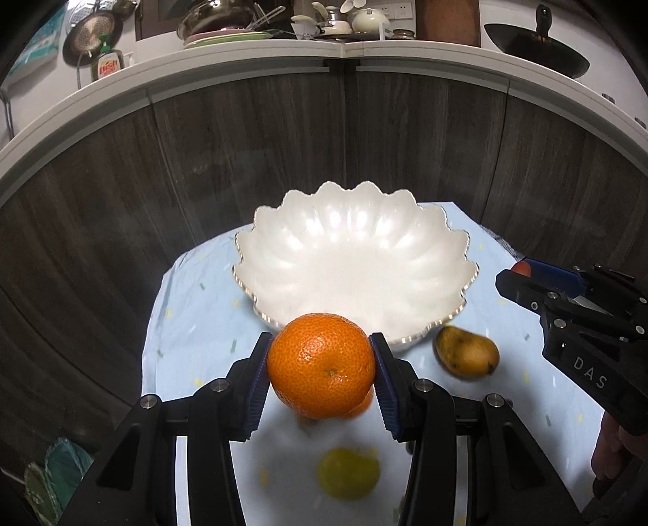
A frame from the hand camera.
Q: Depth of the spot at (325, 320) from the viewer (meters)?
A: Its depth is about 0.099 m.
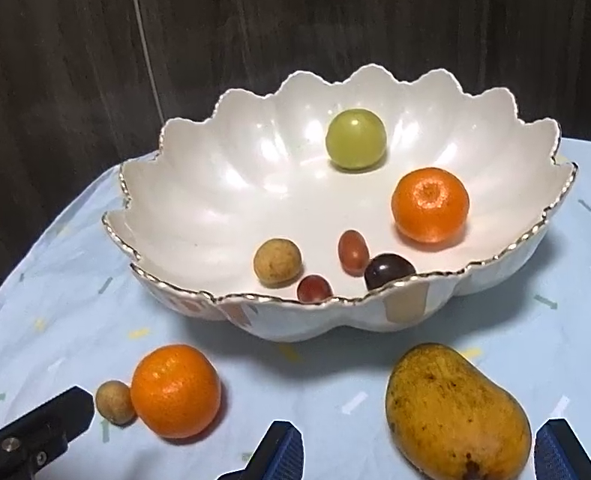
Q: Depth of the spot at (103, 299) from the viewer (meters)?
A: Its depth is about 0.300 m.
